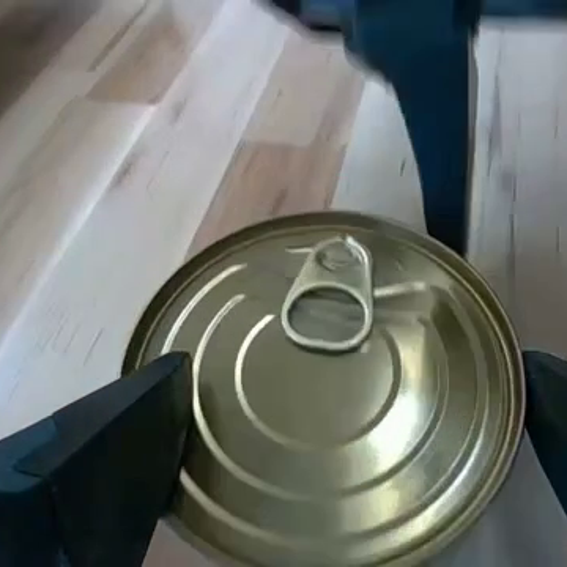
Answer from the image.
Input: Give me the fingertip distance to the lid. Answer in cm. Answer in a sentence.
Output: The lid sits 1.3 cm from the gripper's fingertips.
